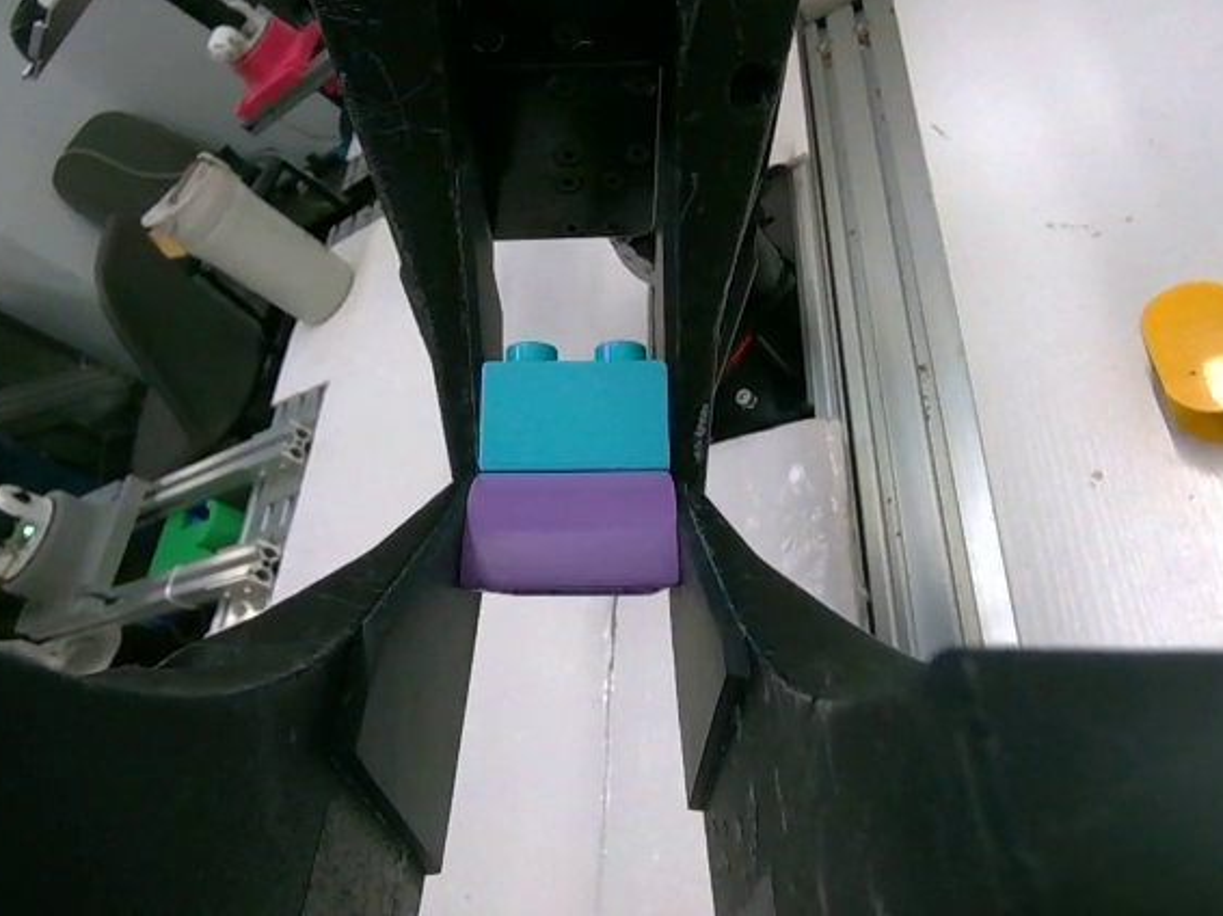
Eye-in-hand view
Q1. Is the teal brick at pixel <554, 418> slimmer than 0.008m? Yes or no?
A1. No

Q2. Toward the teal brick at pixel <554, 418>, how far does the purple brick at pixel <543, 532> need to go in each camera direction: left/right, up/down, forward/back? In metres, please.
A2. 0.001 right, 0.018 up, 0.009 forward

